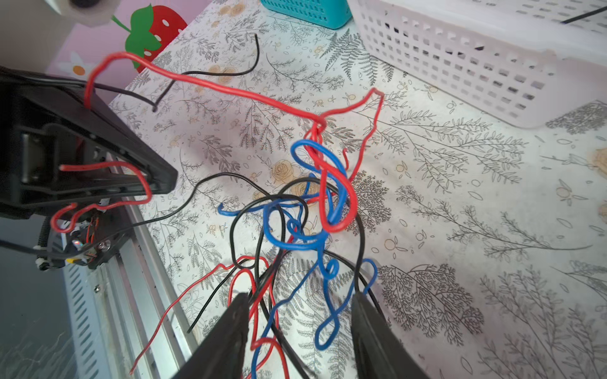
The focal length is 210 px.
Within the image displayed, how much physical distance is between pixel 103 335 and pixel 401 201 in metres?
0.360

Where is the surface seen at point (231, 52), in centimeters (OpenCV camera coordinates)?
(-12.5, -22.7, 38.9)

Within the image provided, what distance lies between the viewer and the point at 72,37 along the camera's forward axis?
1.407 feet

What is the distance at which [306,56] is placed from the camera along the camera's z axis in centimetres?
32.0

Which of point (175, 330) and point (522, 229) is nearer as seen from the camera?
point (522, 229)

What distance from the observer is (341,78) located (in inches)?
11.10

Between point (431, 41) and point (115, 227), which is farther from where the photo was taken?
point (115, 227)

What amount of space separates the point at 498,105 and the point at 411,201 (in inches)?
4.05

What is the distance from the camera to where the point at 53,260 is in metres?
0.322

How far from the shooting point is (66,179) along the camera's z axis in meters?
0.133

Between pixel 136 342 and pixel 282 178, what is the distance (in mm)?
233

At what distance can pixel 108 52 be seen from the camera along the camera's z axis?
47.5 cm

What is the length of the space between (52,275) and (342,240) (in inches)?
16.72

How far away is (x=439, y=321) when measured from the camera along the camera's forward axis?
0.528 ft

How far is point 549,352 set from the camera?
13.8cm

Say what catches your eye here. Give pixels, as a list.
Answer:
- red strand (199, 82)

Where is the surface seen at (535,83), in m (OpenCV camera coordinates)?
(0.160, -0.064, 0.144)

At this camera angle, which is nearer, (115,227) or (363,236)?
(363,236)
